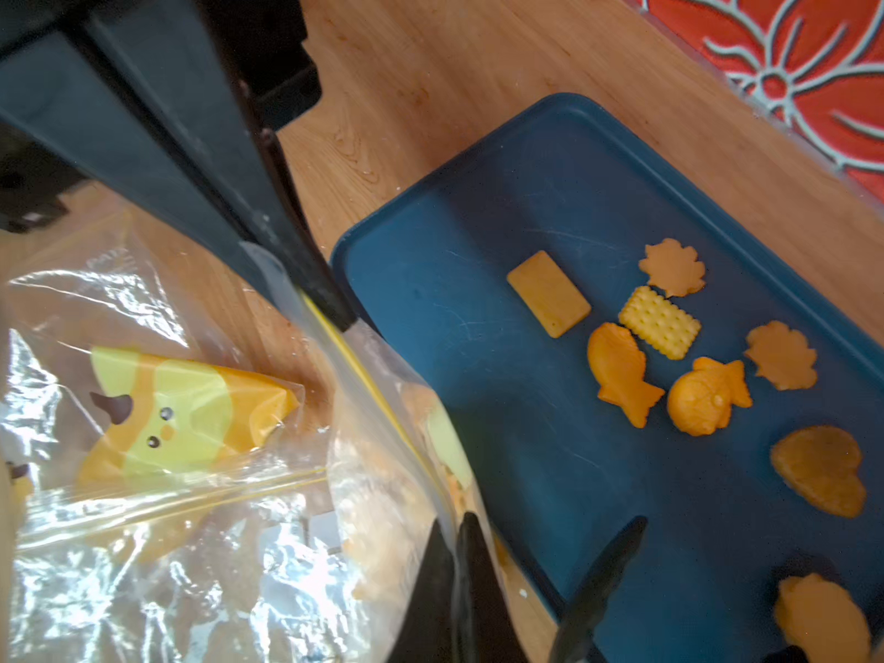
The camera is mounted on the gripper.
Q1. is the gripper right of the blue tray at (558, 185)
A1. Nope.

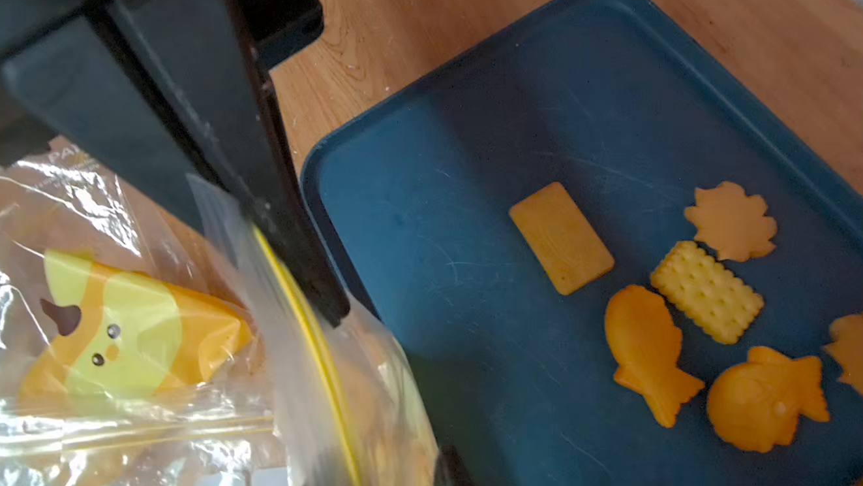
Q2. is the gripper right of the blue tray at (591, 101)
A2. Nope.

